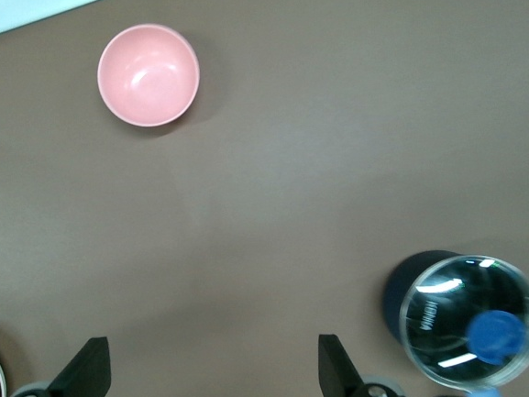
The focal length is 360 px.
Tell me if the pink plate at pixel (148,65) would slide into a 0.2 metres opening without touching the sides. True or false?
True.
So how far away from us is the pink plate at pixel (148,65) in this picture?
~0.498 metres.
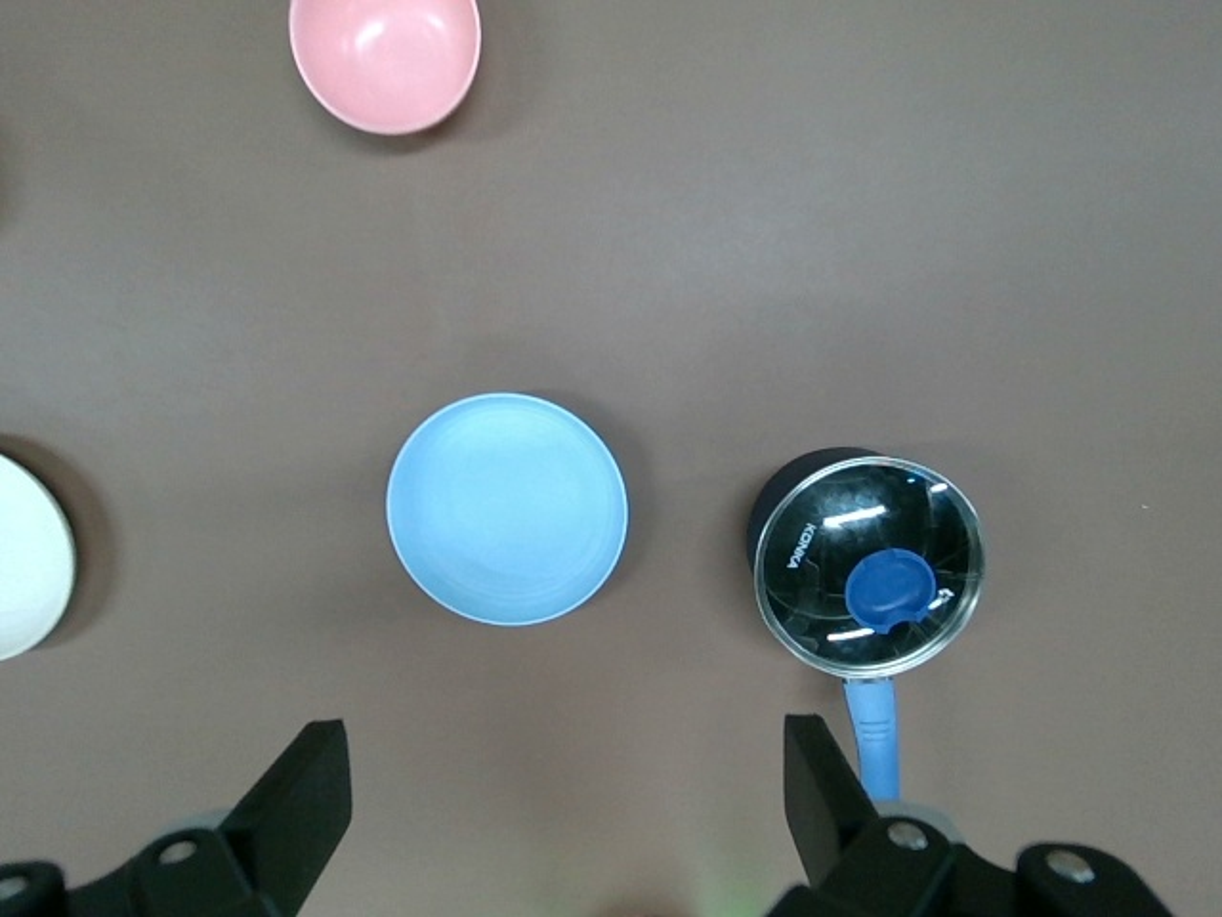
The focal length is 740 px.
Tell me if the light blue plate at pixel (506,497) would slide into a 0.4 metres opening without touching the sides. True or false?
True.
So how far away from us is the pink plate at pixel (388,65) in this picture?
~0.549 metres.
